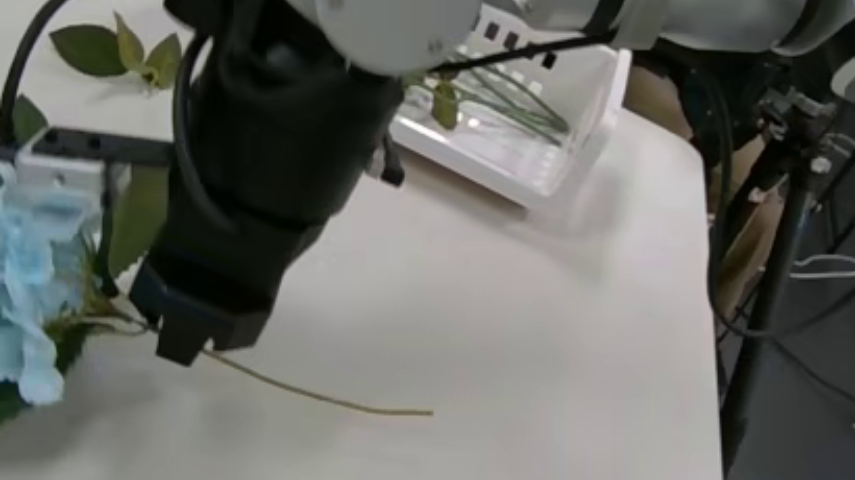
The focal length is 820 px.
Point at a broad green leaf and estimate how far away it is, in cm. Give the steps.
Location: (94, 51)
Edges: (57, 51), (117, 51)
Apparent size = 117 - 57 = 60 px
Actual size ≈ 4.7 cm
Distance = focal length * actual size / apparent size = 820 * 4.7 / 60 = 64.2 cm
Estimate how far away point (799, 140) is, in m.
1.209
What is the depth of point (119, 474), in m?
0.414
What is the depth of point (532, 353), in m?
0.632
